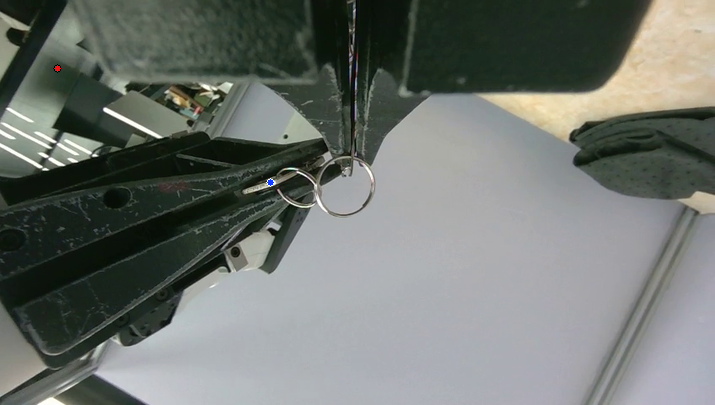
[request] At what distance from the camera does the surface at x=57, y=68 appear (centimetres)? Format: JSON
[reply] {"value_cm": 417.8}
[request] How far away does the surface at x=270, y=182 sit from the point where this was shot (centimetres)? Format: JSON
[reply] {"value_cm": 13.8}
